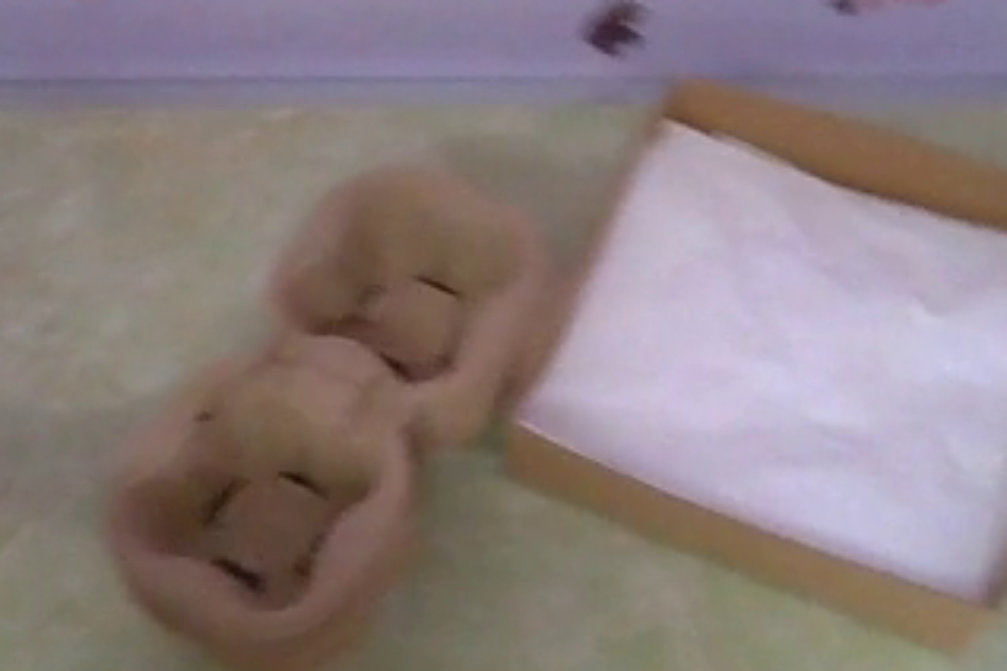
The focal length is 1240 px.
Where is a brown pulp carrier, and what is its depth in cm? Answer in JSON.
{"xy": [289, 441], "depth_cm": 49.7}
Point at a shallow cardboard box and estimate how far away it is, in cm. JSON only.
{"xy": [815, 359], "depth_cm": 55.6}
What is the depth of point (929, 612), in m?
0.486
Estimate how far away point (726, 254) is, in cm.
58.6
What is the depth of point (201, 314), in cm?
61.1
